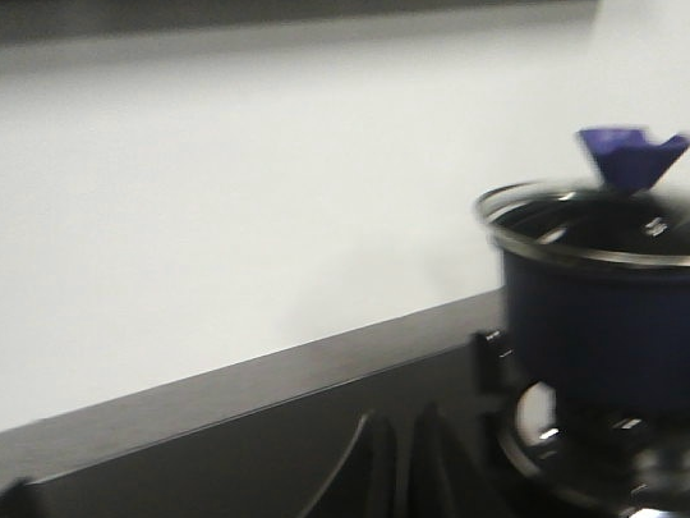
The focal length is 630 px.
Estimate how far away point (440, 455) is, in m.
0.094
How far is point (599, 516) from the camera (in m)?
0.345
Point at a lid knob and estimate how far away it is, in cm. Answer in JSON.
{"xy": [631, 164], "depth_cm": 32.8}
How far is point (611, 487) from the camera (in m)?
0.350
